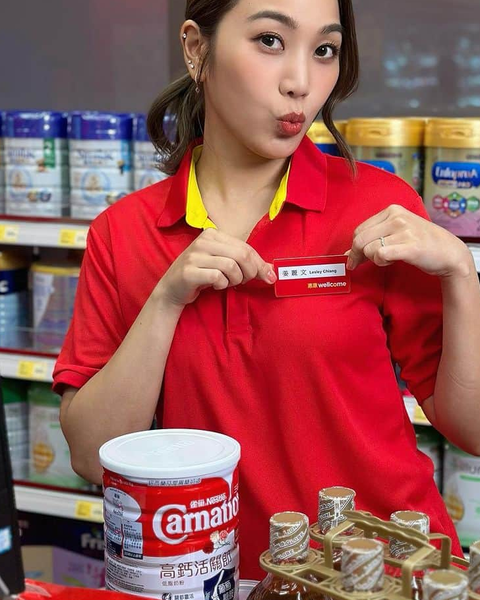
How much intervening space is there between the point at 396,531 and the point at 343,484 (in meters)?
0.51

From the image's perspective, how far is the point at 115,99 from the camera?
400 cm

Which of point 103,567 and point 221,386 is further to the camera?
point 103,567

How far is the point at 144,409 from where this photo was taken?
133 cm

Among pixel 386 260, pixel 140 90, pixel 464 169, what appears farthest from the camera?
pixel 140 90

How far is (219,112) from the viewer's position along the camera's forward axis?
4.49 feet

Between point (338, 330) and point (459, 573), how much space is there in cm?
61

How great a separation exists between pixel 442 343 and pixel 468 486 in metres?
1.35

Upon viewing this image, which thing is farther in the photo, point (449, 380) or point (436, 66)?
point (436, 66)

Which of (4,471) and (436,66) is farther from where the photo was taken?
(436,66)

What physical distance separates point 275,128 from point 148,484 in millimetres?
564

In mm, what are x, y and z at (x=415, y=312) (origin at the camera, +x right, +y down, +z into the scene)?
(240, 18, 1352)

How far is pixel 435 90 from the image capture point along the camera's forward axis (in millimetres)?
3343

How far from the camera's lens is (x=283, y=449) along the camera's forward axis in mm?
1346

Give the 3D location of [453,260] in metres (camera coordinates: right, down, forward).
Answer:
(0.26, -0.05, 1.19)

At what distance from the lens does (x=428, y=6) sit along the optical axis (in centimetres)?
335

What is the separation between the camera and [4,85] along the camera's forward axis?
4269mm

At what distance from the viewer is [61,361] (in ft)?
4.70

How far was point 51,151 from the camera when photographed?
9.68 ft

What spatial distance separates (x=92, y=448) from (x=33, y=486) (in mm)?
1896

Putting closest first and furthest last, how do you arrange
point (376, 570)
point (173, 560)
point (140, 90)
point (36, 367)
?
point (376, 570), point (173, 560), point (36, 367), point (140, 90)

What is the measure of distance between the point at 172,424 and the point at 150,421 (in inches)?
1.6

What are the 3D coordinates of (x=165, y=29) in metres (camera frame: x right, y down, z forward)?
(-0.29, -1.06, 3.91)
